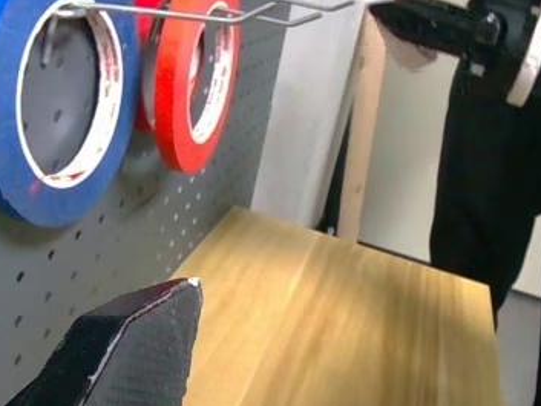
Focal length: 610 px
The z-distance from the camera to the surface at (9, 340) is 30 cm.
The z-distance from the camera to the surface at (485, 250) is 86 cm.
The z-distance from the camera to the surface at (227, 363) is 42 cm.
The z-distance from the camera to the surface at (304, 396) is 40 cm.
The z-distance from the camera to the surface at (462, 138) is 84 cm.
